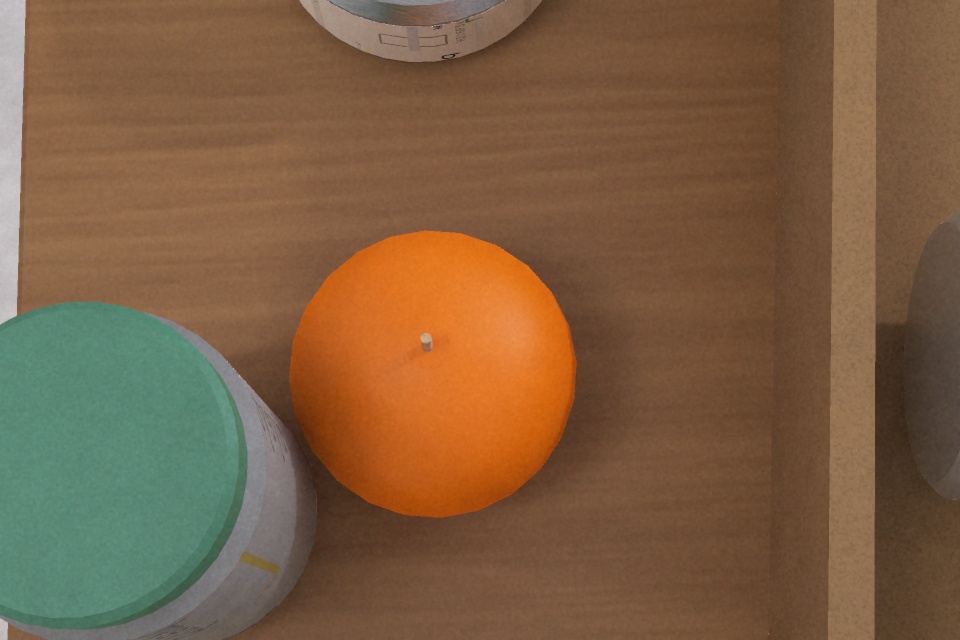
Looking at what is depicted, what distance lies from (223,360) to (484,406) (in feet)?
0.219

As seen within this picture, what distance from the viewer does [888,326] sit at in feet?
1.390

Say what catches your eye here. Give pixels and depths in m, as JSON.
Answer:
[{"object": "jar", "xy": [140, 482], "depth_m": 0.298}]

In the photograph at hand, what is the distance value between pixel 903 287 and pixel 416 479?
0.155 metres

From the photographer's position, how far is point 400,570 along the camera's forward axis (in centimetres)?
41.3

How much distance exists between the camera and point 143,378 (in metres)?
0.303

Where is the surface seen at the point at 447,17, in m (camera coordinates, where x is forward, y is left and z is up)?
(0.414, 0.009, 0.083)

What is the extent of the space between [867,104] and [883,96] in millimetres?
81

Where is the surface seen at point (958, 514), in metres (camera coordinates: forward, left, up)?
(0.412, -0.130, -0.053)

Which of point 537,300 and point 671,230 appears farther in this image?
point 671,230

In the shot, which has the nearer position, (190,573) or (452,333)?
(190,573)

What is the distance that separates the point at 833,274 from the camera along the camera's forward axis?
1.158 ft

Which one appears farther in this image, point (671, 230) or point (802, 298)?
point (671, 230)

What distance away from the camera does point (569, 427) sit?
421 mm

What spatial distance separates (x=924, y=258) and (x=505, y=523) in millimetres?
133

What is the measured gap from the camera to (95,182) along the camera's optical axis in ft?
1.438

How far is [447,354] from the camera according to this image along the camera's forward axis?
35.7 cm

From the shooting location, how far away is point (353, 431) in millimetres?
362
